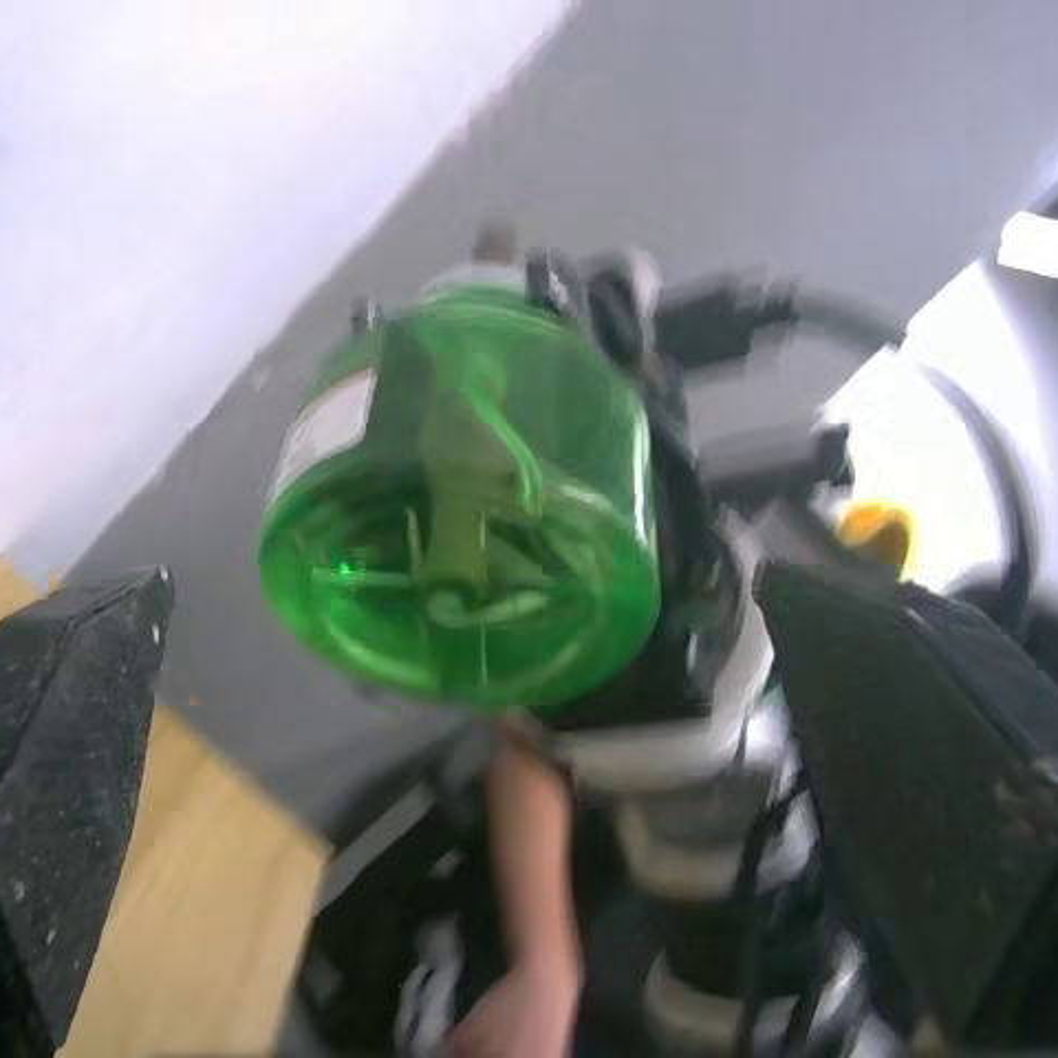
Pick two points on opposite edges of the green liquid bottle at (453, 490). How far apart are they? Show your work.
True size ≈ 5.3 cm
Opposite edges: (284, 452), (654, 535)
Size in pixels = √((654 - 284)² + (535 - 452)²) = 379 px
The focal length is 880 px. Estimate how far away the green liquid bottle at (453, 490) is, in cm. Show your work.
Depth = focal length × true size / size in pixels = 880 × 5.3 / 379 = 12.3 cm
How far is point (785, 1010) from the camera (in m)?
0.259
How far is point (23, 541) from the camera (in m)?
0.577
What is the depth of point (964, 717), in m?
0.069
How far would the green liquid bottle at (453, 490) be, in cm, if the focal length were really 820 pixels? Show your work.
Depth = focal length × true size / size in pixels = 820 × 5.3 / 379 = 11.5 cm
